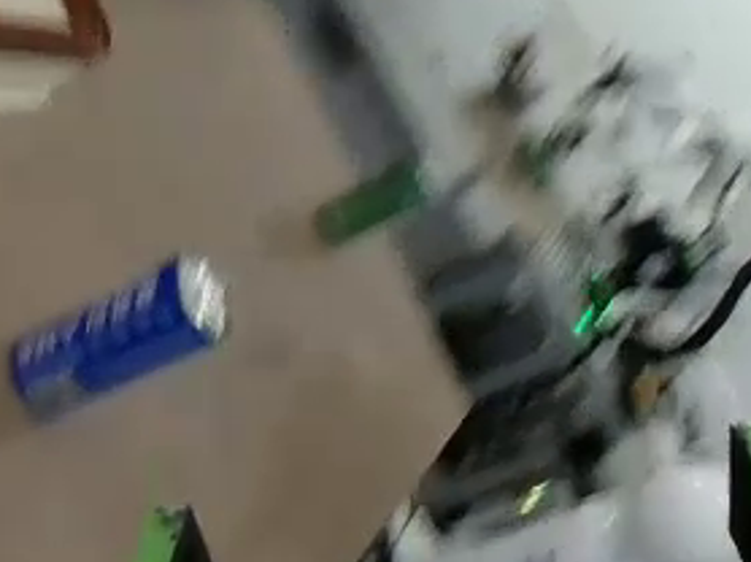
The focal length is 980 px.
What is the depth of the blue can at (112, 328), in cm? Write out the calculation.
Real span ≈ 4.6 cm
Edges: (99, 301), (137, 376)
Apparent span = sqrt((137 - 99)^2 + (376 - 301)^2) = 84 px
Depth = focal length * real span / apparent span = 980 * 4.6 / 84 = 53.7 cm
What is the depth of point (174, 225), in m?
0.774
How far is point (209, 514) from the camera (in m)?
0.633
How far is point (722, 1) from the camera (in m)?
4.174
